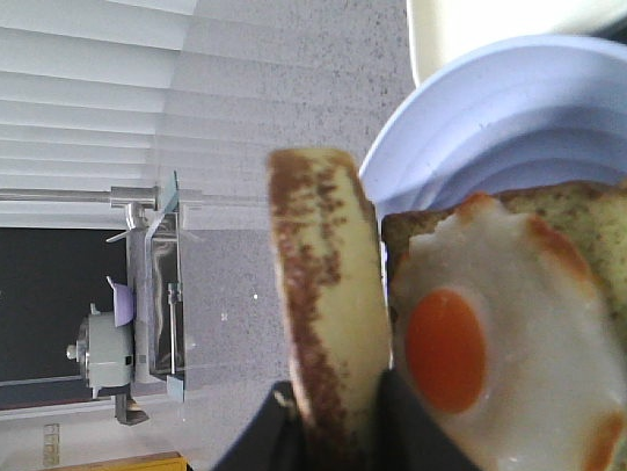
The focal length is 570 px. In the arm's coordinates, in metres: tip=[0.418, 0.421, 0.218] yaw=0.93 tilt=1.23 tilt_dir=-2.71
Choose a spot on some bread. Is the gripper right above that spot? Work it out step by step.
Bread: at (325, 225)
Where the gripper would land: (557, 404)
Gap right in the image ≈ 0.022 m, after correcting for the viewing angle (in raw pixels, the point is left of the landing spot)
Gap up in the image ≈ 0.035 m
Image right, in the arm's axes = (cos(yaw), sin(yaw)) = (cos(0.93), sin(0.93)) = (0.598, 0.802)
Image up, in the arm's axes = (-sin(yaw), cos(yaw)) = (-0.802, 0.598)
Move = gap right * image right + gap up * image up = 0.022 * (0.598, 0.802) + 0.035 * (-0.802, 0.598) = (-0.015, 0.039) m
Target = tip + move = (0.418, 0.421) + (-0.015, 0.039) = (0.403, 0.460) m
Length of the move = sqrt((-0.015)^2 + 0.039^2) = 0.042 m
Lined up (within 0.02 m)? 0.042 >= 0.02, so no
